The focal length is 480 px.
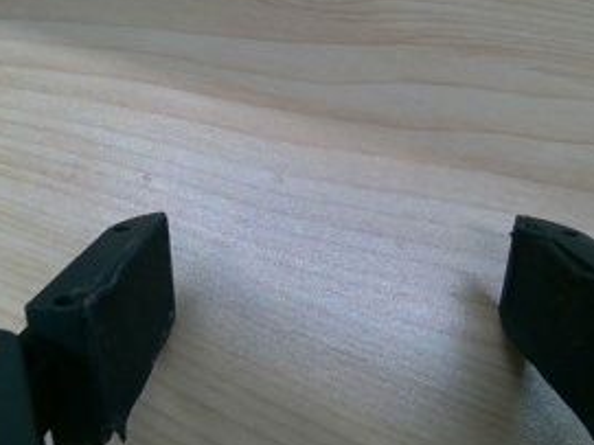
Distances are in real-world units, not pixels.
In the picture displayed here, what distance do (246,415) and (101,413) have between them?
0.036 m

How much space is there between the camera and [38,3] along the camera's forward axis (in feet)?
0.503

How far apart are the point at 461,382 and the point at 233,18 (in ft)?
0.402

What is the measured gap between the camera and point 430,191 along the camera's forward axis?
0.119 metres

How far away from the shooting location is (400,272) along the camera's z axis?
10.9cm

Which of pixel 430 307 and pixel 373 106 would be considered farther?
pixel 373 106

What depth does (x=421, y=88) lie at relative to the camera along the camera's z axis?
13.6 cm

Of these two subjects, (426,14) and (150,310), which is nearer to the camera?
(150,310)

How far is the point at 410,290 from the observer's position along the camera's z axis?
4.19 inches

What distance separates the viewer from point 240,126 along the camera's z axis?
0.424 feet

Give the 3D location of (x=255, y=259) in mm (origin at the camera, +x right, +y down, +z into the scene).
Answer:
(-10, 9, 110)

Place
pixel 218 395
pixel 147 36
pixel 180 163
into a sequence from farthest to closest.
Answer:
1. pixel 147 36
2. pixel 180 163
3. pixel 218 395

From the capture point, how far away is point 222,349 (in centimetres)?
10.0

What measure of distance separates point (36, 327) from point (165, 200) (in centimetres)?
6.0

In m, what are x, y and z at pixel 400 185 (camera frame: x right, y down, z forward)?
(0.026, -0.009, 0.120)

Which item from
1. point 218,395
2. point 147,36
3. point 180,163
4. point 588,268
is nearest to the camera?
point 588,268

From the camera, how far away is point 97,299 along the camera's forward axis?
63 mm

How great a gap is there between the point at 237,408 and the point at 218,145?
6.6 centimetres

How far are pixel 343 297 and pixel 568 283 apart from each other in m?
0.046

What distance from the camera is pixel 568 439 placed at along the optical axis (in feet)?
0.301

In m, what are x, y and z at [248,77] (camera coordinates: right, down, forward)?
(-0.014, -0.042, 0.138)

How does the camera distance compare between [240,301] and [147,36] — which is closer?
[240,301]
